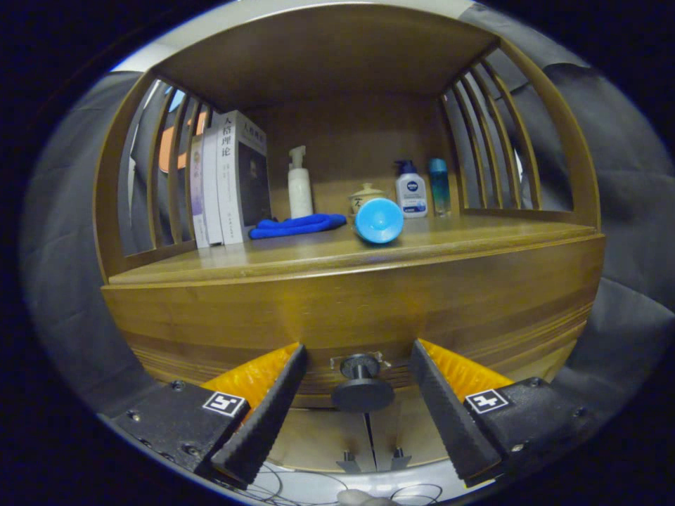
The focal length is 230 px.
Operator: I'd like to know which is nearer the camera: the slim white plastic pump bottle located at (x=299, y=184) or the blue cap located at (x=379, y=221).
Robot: The blue cap.
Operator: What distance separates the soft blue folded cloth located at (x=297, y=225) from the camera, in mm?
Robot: Around 349 millimeters.
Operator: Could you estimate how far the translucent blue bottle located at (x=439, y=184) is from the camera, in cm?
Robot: Around 41.8 centimeters.
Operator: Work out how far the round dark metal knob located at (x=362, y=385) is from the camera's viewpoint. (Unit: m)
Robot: Around 0.096 meters.
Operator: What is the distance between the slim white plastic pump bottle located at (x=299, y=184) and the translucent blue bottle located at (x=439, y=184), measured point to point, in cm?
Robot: Around 28.6 centimeters.
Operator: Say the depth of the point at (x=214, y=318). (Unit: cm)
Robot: Around 13.7 centimeters.
